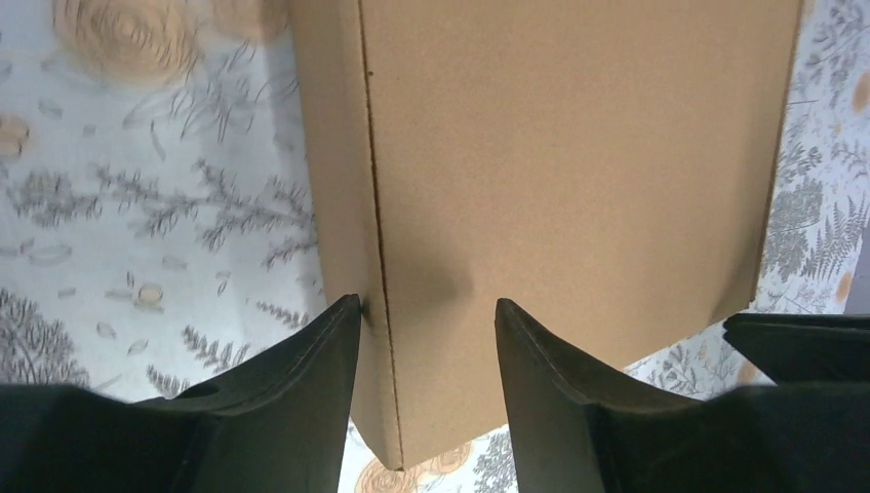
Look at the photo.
What's the along-axis gap between the gripper tips and the cardboard located at (542,139)?
[a] 9 cm
[b] 5 cm
[c] 2 cm
[d] 3 cm
Answer: [b] 5 cm
quick check: the cardboard located at (542,139) left or right of the tool tip
[a] right
[b] left
Answer: [a] right
